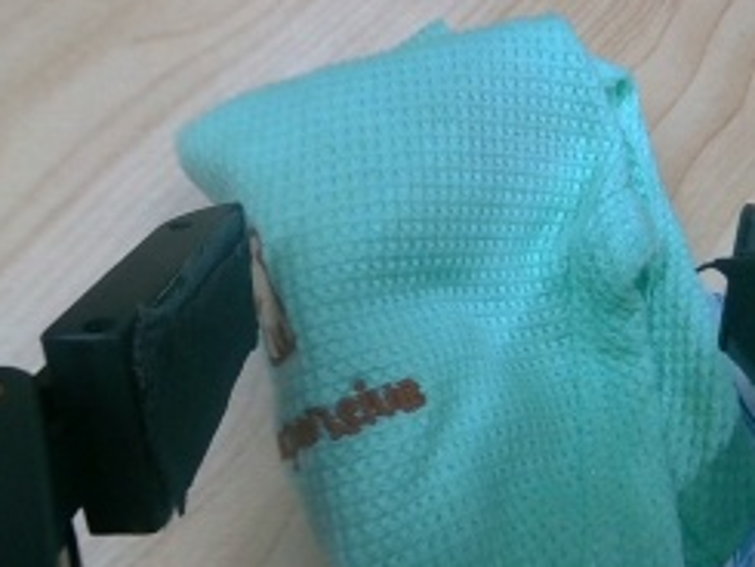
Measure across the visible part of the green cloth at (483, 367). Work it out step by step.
Actual size ≈ 8.0 cm
Edge pixels: (277, 447), (700, 283)
Apparent size = √((700 - 277)² + (447 - 283)²) = 454 px
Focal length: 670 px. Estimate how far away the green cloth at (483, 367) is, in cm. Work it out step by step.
Distance = focal length × actual size / apparent size = 670 × 8.0 / 454 = 11.8 cm
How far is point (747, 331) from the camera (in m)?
0.098
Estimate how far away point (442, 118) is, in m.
0.122
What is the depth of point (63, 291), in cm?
14.8
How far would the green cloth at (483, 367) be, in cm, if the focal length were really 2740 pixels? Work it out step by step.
Distance = focal length × actual size / apparent size = 2740 × 8.0 / 454 = 48.3 cm
